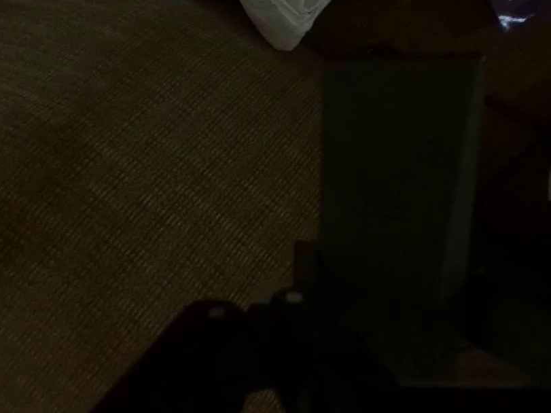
The picture puts the spot at pixel (89, 257) at a depth of 34 cm.
Looking through the camera, the spot at pixel (63, 244) is about 34 cm away.
The picture puts the spot at pixel (301, 43) at a depth of 52 cm.
When the spot at pixel (357, 231) and the spot at pixel (154, 138) are compared by camera distance, the farther is the spot at pixel (154, 138).
The picture puts the spot at pixel (242, 45) at a depth of 46 cm.
The spot at pixel (266, 84) is at a depth of 44 cm.
